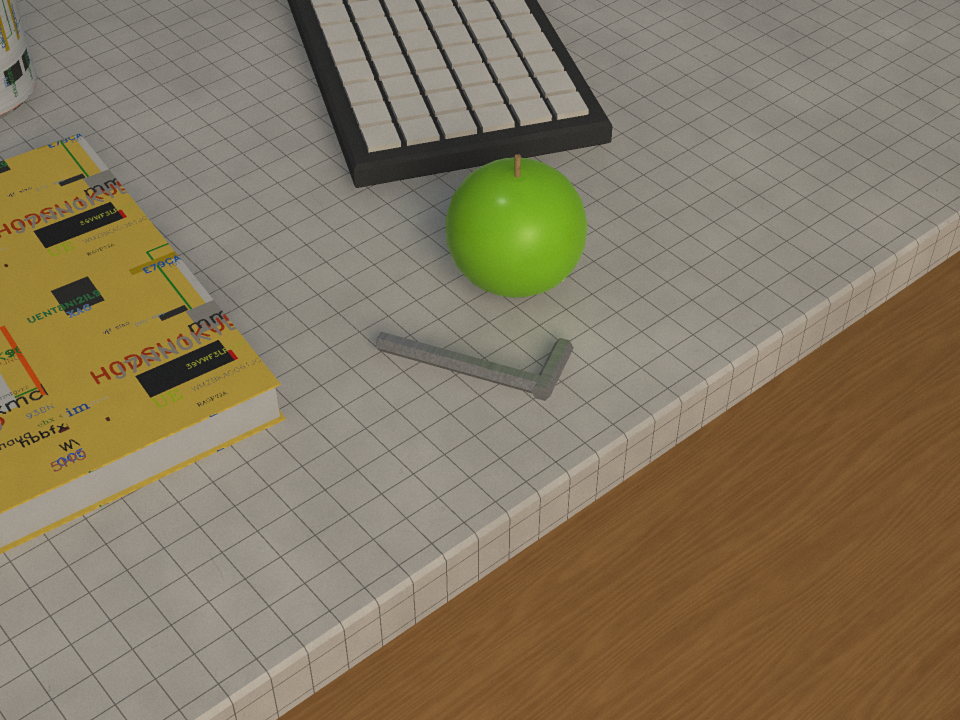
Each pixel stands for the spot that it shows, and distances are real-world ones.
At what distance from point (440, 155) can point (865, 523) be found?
3.366ft

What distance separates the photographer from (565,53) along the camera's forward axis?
72.3 centimetres

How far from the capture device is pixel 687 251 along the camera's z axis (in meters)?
0.633

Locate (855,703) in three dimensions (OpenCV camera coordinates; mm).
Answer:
(375, 343, 1384)

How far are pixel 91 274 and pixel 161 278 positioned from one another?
0.100 ft

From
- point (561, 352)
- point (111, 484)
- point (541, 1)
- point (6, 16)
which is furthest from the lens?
point (541, 1)

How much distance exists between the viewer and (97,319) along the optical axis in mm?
571

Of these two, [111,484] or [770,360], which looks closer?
[111,484]

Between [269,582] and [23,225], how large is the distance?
0.218 metres

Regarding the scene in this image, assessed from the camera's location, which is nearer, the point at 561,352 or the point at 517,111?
the point at 561,352

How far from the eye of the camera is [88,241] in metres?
0.606

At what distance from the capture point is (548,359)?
22.63 inches

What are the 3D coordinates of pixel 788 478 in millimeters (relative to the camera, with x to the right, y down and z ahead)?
(354, 136, 1589)

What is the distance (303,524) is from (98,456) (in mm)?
81

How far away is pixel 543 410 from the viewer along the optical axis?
563mm

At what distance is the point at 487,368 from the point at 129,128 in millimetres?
253

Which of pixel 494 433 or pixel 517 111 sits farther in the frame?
pixel 517 111

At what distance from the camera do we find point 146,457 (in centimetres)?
53.0

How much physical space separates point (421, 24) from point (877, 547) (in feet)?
3.246

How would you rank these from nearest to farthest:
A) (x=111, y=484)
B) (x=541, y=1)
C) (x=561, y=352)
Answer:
(x=111, y=484), (x=561, y=352), (x=541, y=1)

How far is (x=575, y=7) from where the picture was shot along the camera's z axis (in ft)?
2.561

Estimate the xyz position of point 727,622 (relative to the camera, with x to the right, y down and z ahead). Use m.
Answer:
(0.259, 0.275, 1.452)

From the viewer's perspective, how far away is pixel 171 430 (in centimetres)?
52.8
